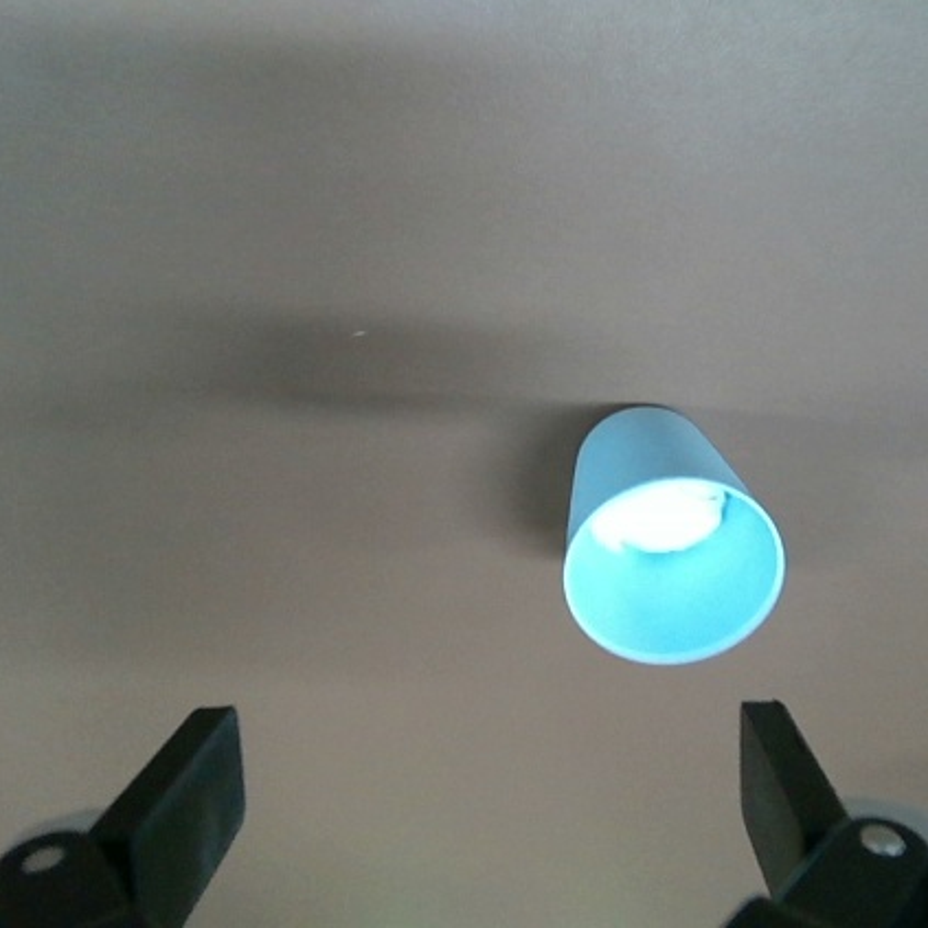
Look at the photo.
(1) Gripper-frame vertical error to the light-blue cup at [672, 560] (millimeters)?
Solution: 26 mm down
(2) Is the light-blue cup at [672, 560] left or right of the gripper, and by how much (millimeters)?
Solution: 63 mm to the right
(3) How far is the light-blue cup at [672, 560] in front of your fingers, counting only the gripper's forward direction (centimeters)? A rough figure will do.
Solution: 18 cm
